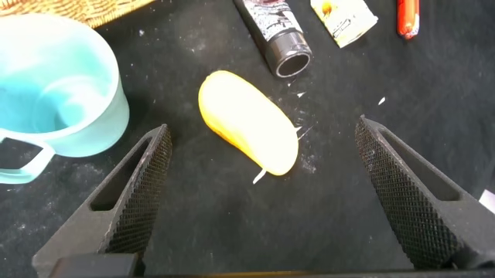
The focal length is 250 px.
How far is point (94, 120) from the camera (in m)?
0.15
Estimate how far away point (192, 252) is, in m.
0.23
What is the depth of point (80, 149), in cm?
18.3
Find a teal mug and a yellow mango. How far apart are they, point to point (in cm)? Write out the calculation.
Teal mug: at (64, 106), depth ≈ 22.7 cm
Yellow mango: at (244, 118), depth ≈ 23.0 cm
Difference in the image plane ≈ 16.5 cm
Depth difference = 23.0 - 22.7 = 0.3 cm
Total distance = sqrt(difference in the image plane^2 + depth difference^2) = sqrt(16.5^2 + 0.3^2) = 16.5 cm
